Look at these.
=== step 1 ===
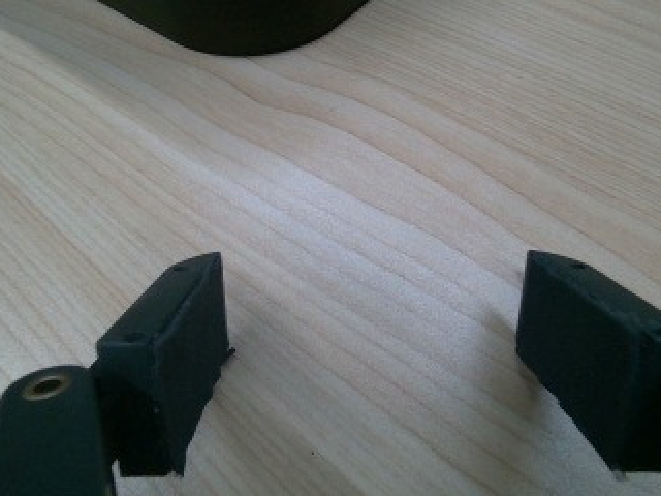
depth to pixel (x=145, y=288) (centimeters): 11.3
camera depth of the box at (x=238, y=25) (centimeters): 14.7
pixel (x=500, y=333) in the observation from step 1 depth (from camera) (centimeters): 10.7
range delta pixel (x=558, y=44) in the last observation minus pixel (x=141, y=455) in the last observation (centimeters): 9.7
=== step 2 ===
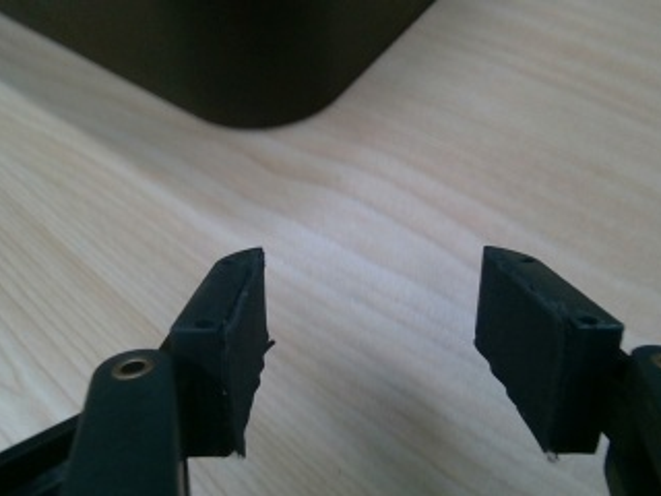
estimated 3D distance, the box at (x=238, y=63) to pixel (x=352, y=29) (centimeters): 4.8
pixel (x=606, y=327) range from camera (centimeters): 6.6
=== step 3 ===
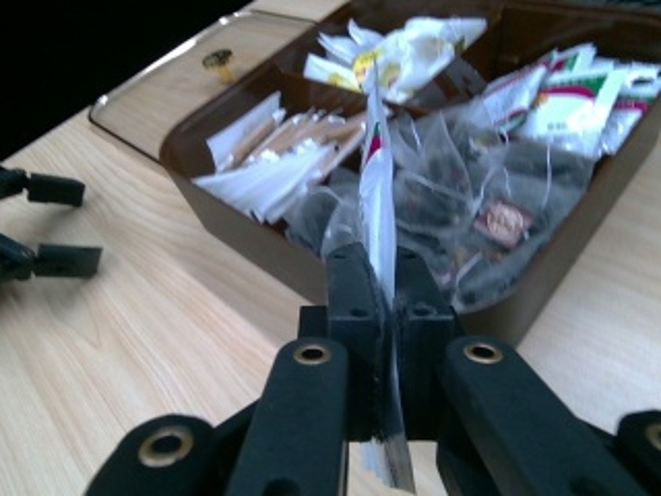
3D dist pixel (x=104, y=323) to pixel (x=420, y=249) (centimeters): 21.6
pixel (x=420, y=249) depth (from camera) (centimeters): 21.8
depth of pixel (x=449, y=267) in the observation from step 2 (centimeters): 15.0
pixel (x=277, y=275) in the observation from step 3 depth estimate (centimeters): 27.7
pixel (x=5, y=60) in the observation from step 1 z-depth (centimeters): 15.8
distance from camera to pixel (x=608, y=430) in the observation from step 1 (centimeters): 6.6
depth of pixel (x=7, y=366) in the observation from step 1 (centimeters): 10.3
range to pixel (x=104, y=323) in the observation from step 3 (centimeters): 29.9
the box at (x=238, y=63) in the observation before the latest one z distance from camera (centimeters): 15.6
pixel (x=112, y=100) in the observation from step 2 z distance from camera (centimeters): 19.7
